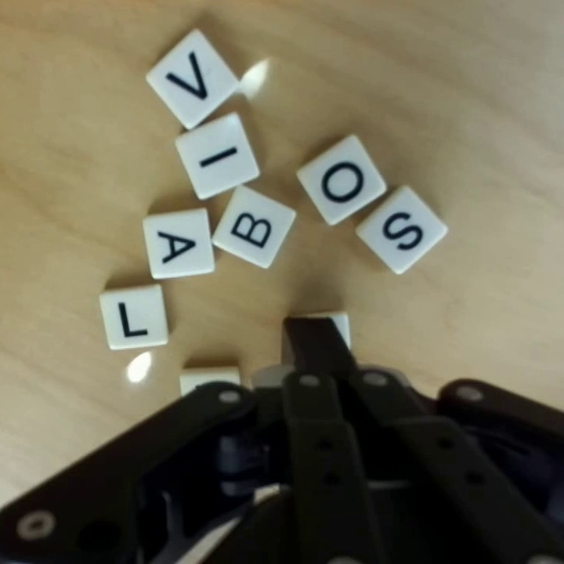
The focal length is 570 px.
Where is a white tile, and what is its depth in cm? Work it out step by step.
Location: (339, 177)
Edge pixels: (313, 199), (371, 161)
Apparent size = √((371 - 313)² + (199 - 161)²) = 69 px
True size ≈ 1.9 cm
Distance = focal length · true size / apparent size = 570 · 1.9 / 69 = 15.7 cm
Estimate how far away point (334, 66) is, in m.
0.154
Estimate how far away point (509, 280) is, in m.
0.169
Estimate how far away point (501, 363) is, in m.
0.177
